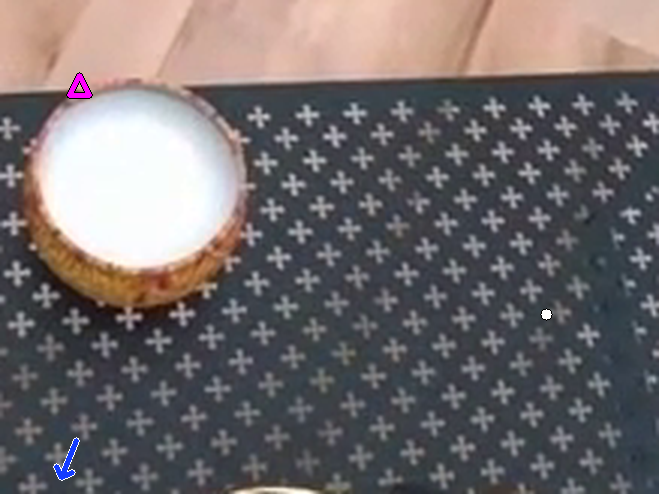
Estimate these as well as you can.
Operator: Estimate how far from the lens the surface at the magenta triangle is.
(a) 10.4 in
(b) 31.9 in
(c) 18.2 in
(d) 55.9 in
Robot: c
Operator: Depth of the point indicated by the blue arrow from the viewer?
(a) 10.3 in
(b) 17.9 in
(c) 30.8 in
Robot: a
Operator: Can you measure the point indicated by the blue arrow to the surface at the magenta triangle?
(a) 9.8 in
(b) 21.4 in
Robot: a
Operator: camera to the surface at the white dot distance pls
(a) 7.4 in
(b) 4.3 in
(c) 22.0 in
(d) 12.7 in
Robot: d
